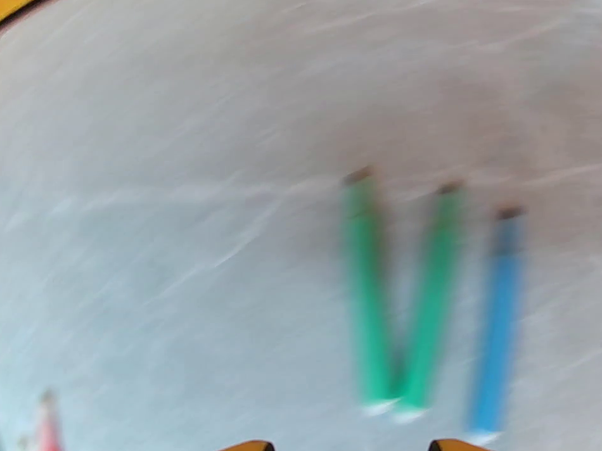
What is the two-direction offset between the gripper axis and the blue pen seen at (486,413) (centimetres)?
It's 7.1 cm to the right and 8.2 cm down in the gripper's frame.

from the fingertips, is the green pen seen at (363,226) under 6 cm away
no

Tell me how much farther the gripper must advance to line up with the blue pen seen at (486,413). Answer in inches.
Something like 2.9 in.

